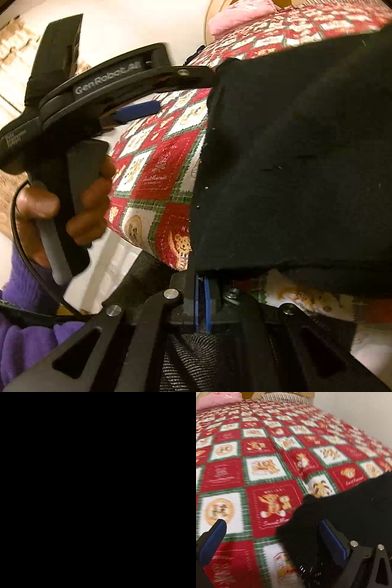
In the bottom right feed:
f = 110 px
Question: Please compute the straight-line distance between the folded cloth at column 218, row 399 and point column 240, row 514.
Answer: The distance is about 54.8 inches.

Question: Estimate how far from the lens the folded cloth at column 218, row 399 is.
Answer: I'd say 28.5 inches.

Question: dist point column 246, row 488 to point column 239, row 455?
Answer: Around 4.5 inches, point to point.

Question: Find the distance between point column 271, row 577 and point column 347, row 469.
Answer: About 9.8 inches.

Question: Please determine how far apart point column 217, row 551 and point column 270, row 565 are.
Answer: approx 2.9 inches

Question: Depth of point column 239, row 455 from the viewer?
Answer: It's 9.6 inches away.

